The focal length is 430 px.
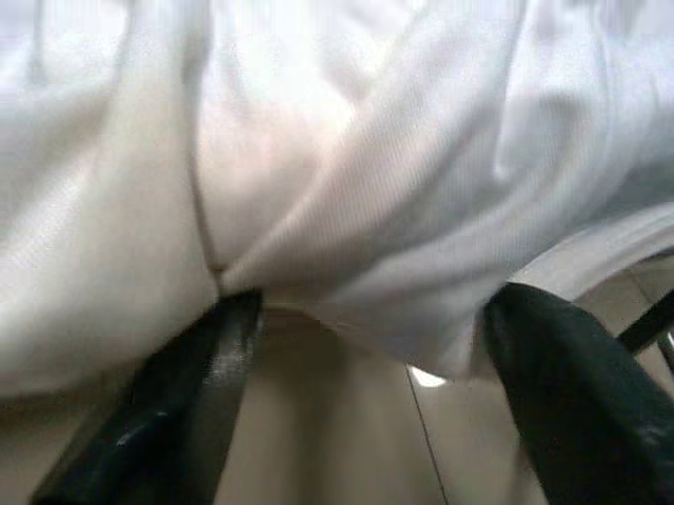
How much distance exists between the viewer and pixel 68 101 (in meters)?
0.06

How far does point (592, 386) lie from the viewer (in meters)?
0.06

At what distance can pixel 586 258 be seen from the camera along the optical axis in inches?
4.71

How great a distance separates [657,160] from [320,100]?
8.3 centimetres

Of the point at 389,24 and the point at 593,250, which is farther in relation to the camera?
the point at 593,250

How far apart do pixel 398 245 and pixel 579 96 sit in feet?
0.16

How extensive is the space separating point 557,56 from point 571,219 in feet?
0.11

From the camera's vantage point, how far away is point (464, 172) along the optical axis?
0.08 meters

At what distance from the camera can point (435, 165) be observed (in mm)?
73

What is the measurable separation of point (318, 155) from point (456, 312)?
45mm

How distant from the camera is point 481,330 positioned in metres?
0.10

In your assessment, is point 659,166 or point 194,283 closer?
point 194,283

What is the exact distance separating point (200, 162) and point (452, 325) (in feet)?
0.20

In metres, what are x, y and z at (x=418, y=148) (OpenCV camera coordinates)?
(0.013, -0.017, 0.071)

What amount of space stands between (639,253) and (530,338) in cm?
6.8

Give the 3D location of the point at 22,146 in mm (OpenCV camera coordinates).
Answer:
(-46, -15, 62)

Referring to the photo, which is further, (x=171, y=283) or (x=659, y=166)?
(x=659, y=166)

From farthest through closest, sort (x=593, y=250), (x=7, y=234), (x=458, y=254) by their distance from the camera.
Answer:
(x=593, y=250) → (x=458, y=254) → (x=7, y=234)

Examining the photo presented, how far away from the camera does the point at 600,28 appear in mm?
97

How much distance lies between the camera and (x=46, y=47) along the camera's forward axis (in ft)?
0.24

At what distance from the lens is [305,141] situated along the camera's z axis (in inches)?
2.80

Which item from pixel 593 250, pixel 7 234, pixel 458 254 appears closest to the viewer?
pixel 7 234

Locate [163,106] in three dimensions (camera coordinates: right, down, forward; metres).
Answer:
(-0.028, -0.023, 0.068)
